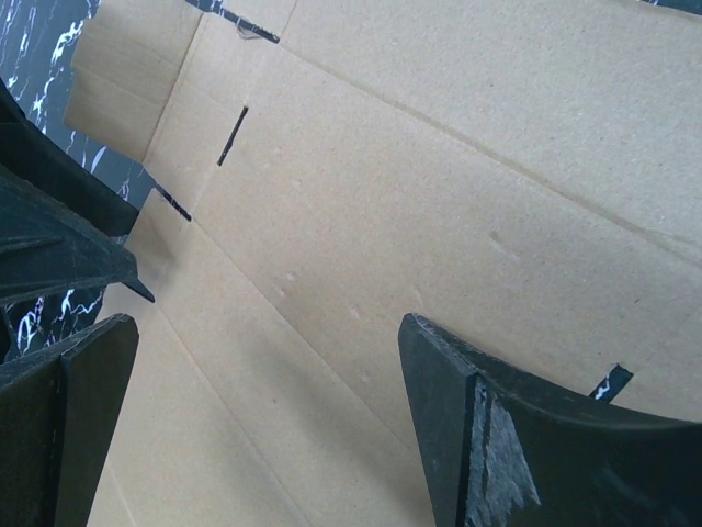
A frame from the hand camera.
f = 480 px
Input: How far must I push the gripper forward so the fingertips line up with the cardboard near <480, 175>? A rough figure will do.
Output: Still 3 cm.
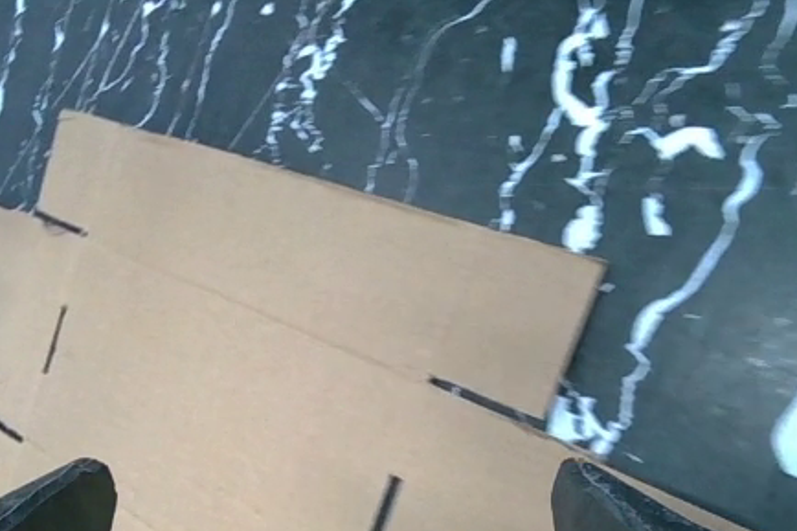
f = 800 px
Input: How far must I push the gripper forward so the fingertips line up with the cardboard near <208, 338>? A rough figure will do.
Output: Still 12 cm.
